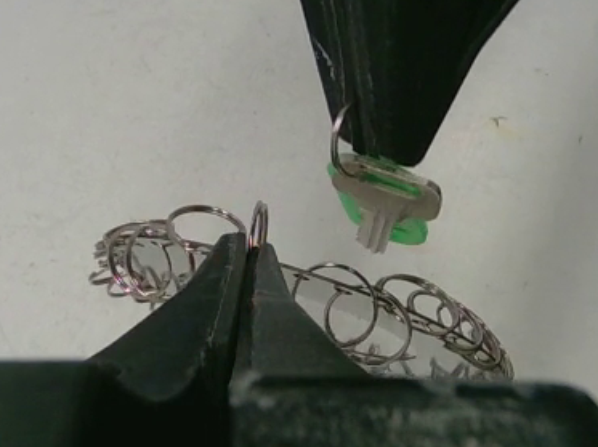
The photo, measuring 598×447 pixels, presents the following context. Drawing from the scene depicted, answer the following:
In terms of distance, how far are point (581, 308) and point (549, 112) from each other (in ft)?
0.419

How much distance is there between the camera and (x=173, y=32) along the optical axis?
0.504 m

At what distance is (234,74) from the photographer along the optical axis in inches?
18.62

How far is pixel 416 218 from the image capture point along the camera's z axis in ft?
0.487

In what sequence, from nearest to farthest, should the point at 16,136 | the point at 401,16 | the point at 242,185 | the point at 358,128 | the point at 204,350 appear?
the point at 204,350
the point at 401,16
the point at 358,128
the point at 242,185
the point at 16,136

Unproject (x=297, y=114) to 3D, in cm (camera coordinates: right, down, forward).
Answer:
(-0.1, -7.8, 44.6)

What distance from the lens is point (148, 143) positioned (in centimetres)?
46.4

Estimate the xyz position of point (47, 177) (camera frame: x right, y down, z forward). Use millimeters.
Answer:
(-193, -36, 472)

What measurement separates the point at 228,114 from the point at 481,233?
198 mm

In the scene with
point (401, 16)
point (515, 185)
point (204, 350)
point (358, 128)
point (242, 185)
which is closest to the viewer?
point (204, 350)

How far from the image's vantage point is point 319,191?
418 millimetres

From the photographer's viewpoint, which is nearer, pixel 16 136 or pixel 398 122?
pixel 398 122

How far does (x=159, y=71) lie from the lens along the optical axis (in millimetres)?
490

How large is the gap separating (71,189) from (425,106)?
0.390 m

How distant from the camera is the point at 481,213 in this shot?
15.32 inches

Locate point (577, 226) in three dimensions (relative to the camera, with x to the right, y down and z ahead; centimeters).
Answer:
(16.2, 0.1, 37.4)

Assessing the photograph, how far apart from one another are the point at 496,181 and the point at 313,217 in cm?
11.6

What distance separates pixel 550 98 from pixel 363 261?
6.39 inches

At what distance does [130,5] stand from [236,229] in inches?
9.59

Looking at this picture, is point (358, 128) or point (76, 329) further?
point (76, 329)

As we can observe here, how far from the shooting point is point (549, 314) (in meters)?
0.358

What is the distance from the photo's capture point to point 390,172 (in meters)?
0.137

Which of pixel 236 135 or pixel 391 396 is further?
pixel 236 135
